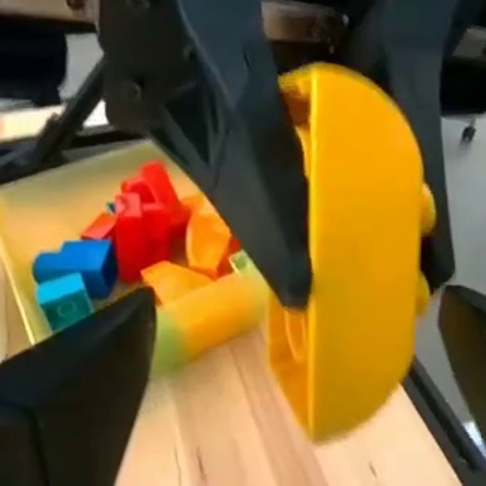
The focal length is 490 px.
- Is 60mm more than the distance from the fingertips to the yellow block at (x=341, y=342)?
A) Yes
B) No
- A) Yes
